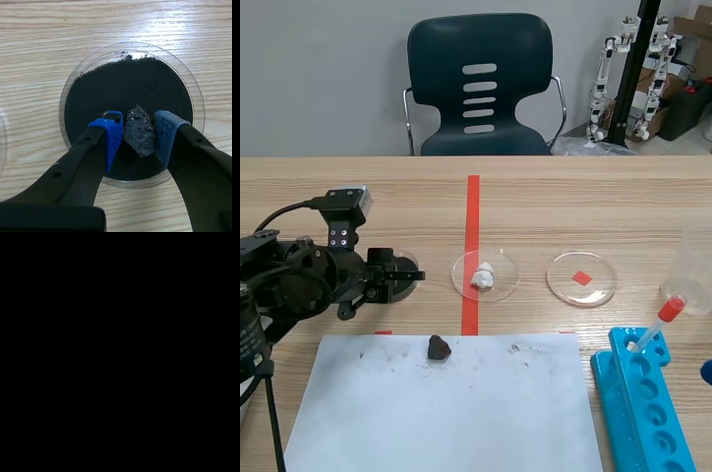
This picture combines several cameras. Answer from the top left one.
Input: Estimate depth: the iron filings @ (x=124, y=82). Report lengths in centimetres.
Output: around 13 cm
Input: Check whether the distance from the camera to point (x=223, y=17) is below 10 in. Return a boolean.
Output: true
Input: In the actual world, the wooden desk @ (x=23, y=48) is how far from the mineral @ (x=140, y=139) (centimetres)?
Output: around 10 cm
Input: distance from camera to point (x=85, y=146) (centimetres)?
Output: around 10 cm
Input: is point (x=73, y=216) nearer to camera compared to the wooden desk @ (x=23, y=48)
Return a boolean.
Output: true
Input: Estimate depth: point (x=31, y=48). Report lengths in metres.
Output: around 0.13 m
